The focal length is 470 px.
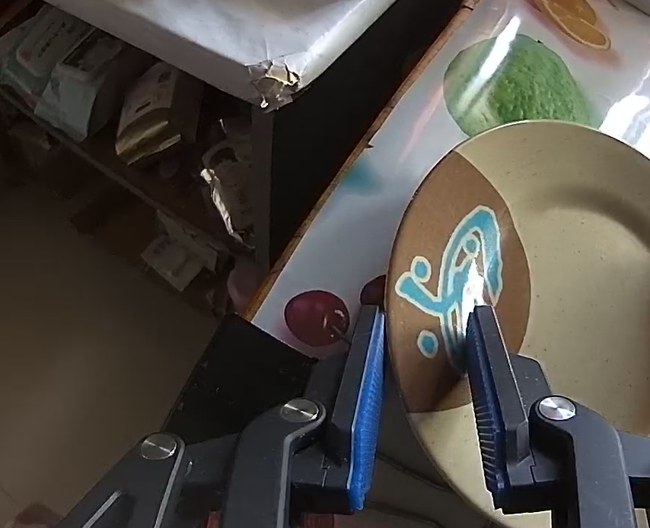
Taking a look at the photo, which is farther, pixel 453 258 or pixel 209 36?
pixel 209 36

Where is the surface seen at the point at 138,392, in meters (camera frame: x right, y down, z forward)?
(-0.310, 0.213, 0.706)

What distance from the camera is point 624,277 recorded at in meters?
0.146

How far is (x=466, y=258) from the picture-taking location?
13.6cm

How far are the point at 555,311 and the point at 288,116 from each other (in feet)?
0.576

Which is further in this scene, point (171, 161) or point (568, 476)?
point (171, 161)

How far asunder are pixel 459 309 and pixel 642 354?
0.076 metres

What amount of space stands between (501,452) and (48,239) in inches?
35.74

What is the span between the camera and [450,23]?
206 mm

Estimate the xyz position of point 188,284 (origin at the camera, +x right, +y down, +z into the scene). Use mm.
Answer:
(-225, 37, 745)

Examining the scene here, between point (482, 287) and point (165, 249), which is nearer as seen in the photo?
point (482, 287)

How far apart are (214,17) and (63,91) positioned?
1.128 ft

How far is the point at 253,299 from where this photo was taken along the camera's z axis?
0.142 meters

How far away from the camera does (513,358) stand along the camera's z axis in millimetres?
95

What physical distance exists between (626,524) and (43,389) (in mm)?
844

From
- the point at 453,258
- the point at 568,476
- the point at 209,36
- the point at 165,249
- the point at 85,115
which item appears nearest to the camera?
the point at 568,476

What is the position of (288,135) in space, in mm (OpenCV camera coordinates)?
(-22, -74, 266)

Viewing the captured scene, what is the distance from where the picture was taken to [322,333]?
138 millimetres

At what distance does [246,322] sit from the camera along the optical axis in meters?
0.136

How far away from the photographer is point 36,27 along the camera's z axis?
18.14 inches

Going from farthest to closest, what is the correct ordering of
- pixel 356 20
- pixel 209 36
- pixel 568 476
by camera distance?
pixel 356 20 > pixel 209 36 > pixel 568 476

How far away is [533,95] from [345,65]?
10.7 cm

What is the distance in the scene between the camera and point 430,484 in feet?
0.402
